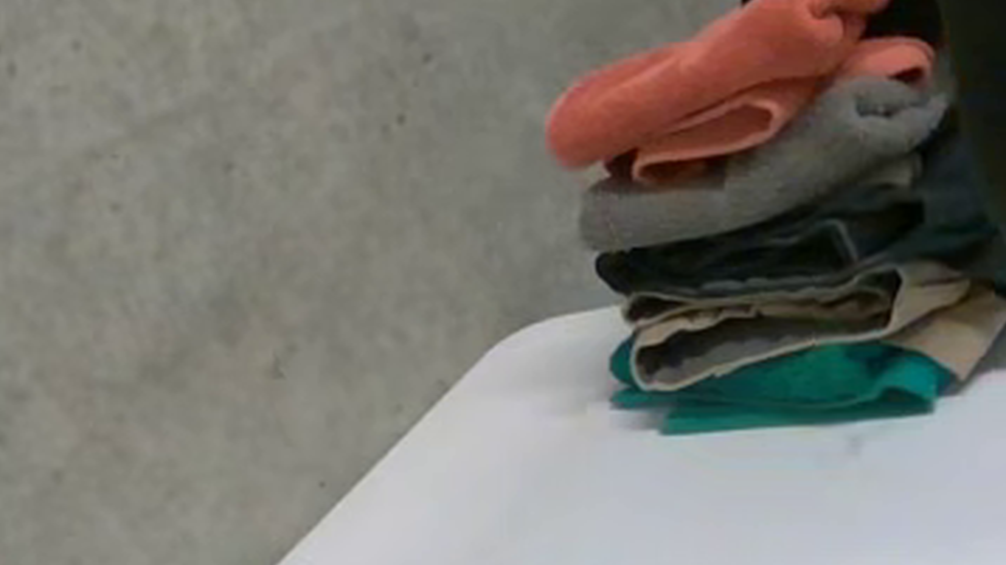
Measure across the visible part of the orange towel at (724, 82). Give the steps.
Physical size ≈ 6.3 cm
Edge pixels: (700, 34), (755, 141)
Apparent size = √((755 − 700)² + (141 − 34)²) = 120 px
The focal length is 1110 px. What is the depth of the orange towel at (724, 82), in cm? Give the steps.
Depth = focal length × physical size ÷ apparent size = 1110 × 6.3 ÷ 120 = 58.3 cm
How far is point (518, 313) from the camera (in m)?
0.994
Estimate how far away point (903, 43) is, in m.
0.552
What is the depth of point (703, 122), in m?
0.584
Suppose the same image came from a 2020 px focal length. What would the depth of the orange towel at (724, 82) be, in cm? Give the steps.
Depth = focal length × physical size ÷ apparent size = 2020 × 6.3 ÷ 120 = 106.0 cm
